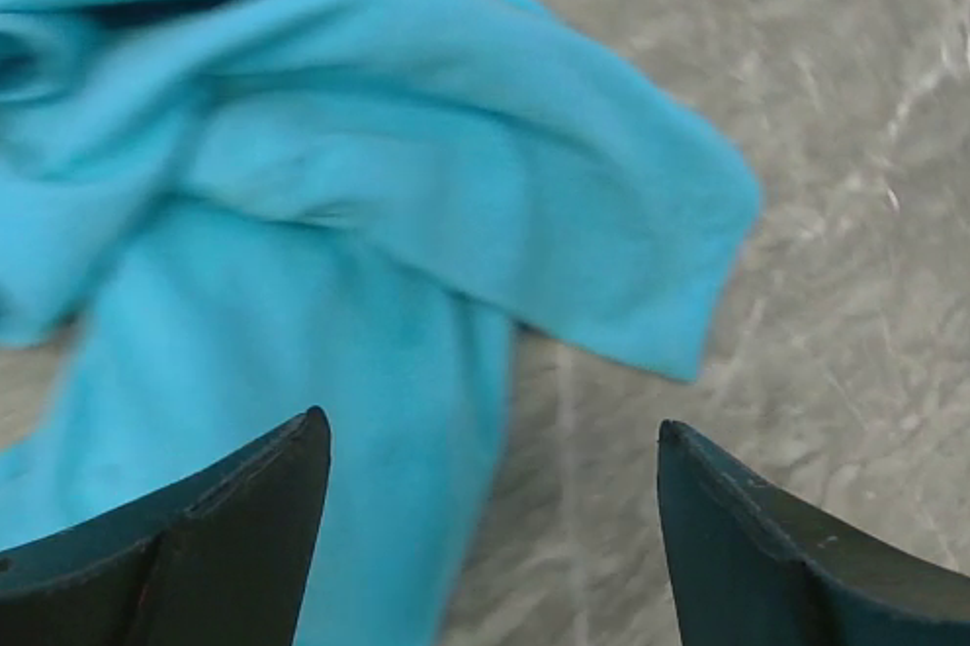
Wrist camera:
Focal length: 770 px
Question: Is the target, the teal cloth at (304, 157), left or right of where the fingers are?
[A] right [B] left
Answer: [B] left

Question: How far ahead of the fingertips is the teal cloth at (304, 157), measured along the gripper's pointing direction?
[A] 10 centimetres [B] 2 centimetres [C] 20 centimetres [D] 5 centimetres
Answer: [A] 10 centimetres

